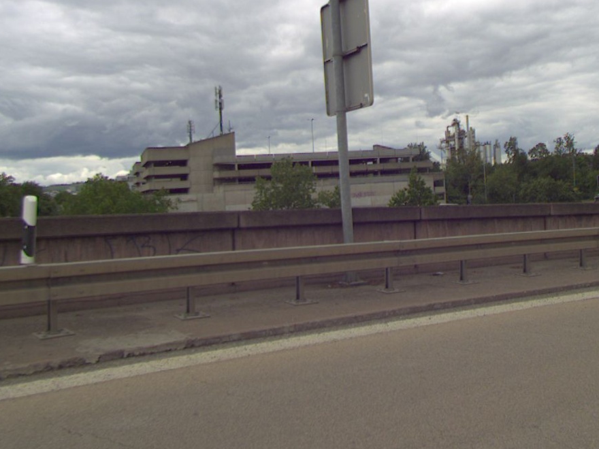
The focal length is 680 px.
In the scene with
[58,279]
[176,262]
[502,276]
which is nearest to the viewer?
[58,279]

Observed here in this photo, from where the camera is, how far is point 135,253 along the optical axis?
7.66m

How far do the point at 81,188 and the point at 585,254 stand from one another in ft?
181

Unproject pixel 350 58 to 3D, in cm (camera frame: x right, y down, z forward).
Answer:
(69, -214, 887)

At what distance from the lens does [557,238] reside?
31.7ft

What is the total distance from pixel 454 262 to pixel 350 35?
3780mm

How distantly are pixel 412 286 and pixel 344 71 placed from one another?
2907 mm

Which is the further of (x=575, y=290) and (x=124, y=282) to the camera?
(x=575, y=290)

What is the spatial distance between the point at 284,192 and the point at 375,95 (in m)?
30.5

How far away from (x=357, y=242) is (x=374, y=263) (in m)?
1.53

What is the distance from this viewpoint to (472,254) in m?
8.71

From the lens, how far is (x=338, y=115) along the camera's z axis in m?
8.77

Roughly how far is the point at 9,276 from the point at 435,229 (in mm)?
6325

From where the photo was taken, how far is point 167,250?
785 cm

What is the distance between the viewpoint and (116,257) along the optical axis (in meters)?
6.20

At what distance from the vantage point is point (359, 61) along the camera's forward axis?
8.64 metres

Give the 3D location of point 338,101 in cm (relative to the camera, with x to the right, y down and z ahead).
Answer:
(53, -157, 886)

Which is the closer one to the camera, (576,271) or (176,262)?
(176,262)

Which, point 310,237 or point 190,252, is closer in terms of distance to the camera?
point 190,252

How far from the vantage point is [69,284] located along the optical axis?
597 centimetres

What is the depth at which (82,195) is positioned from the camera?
58574 mm

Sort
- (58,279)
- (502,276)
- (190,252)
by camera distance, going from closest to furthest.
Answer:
1. (58,279)
2. (190,252)
3. (502,276)

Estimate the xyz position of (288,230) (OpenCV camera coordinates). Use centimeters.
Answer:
(-13, 7, 877)
